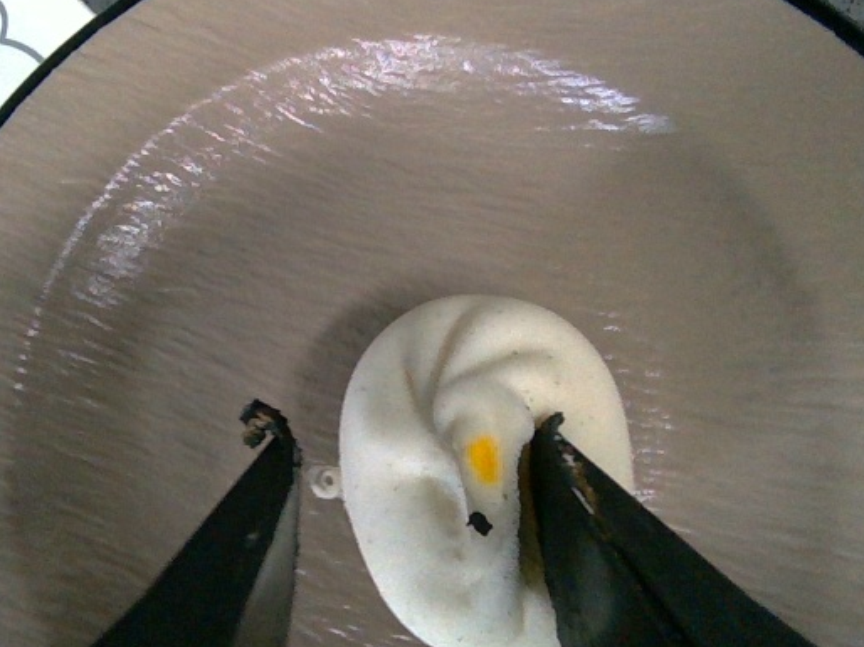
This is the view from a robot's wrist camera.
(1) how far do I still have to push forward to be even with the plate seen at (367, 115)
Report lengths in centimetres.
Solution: Approximately 8.3 cm
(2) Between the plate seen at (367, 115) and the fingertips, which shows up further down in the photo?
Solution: The fingertips
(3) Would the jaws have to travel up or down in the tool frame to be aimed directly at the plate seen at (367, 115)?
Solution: Up
